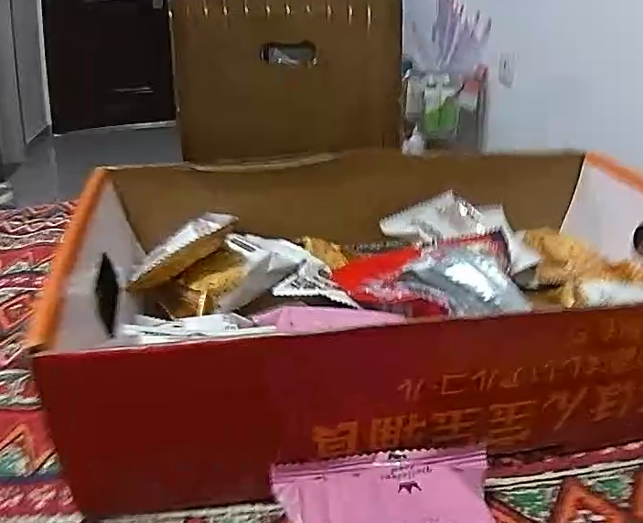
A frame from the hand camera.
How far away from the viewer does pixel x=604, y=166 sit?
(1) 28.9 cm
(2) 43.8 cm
(2)
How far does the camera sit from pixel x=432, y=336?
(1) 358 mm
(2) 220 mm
(2)
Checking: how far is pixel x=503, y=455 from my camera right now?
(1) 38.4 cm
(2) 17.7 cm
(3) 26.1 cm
(3)
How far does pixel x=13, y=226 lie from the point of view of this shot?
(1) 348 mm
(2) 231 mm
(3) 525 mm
(3)
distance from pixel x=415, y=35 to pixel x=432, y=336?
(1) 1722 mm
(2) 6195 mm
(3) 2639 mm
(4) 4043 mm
(3)
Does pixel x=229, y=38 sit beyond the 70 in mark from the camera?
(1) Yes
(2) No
(2)
